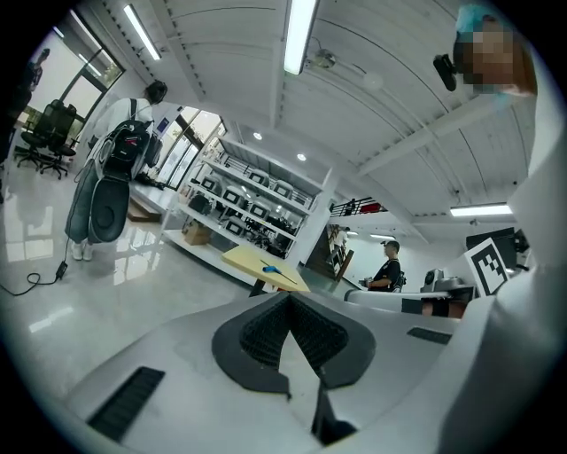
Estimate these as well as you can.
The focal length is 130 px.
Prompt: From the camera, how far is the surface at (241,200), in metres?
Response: 1.899 metres

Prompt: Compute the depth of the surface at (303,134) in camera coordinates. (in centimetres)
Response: 234.4 centimetres

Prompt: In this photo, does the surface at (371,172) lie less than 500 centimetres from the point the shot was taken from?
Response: Yes

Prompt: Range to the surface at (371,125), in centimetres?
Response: 145.6 centimetres

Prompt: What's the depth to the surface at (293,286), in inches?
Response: 31.9 inches

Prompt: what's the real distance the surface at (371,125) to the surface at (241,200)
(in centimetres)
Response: 220.7 centimetres

